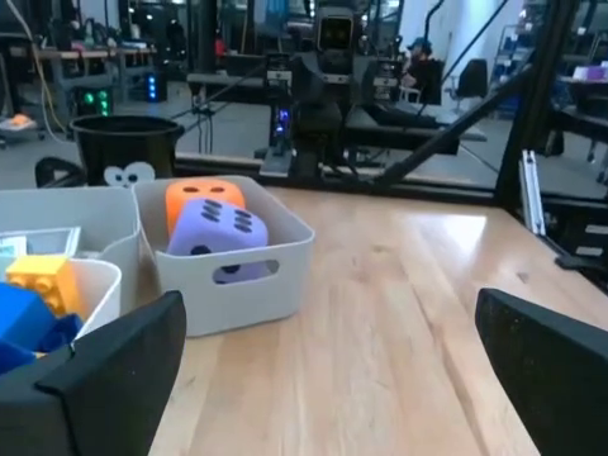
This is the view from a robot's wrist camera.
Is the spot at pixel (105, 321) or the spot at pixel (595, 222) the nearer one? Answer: spot at pixel (105, 321)
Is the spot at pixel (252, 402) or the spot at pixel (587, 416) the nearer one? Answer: spot at pixel (587, 416)
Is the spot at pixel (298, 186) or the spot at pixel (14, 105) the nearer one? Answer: spot at pixel (298, 186)
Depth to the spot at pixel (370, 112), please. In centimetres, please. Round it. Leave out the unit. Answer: 109
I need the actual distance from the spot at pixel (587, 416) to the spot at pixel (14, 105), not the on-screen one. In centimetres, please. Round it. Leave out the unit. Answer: 501
